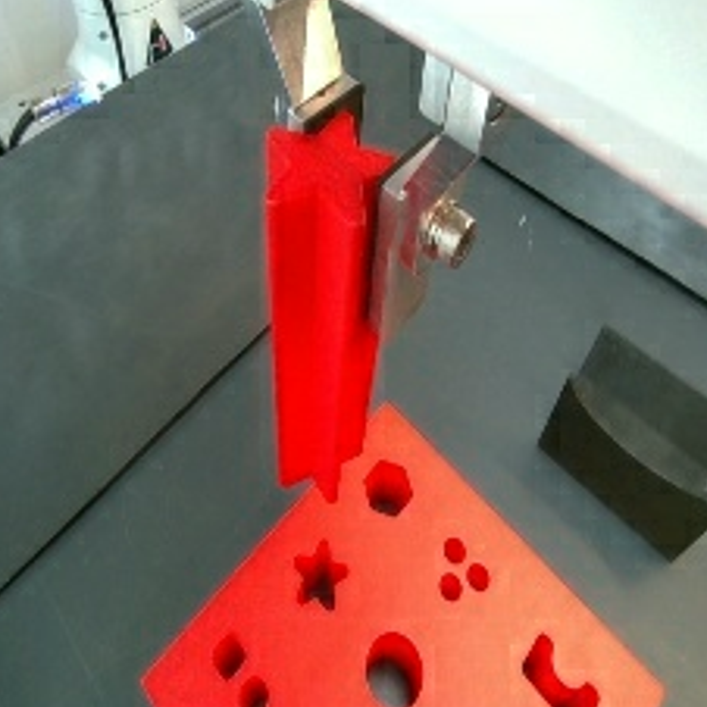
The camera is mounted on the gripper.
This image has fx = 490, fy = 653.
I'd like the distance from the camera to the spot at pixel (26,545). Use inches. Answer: 14.4
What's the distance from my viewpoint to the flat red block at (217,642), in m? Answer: 0.306
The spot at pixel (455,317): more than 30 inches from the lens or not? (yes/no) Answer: no
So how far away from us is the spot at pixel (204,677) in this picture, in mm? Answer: 296
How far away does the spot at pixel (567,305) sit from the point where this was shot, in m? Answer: 0.531
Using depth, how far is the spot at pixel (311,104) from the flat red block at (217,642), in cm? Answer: 26.9
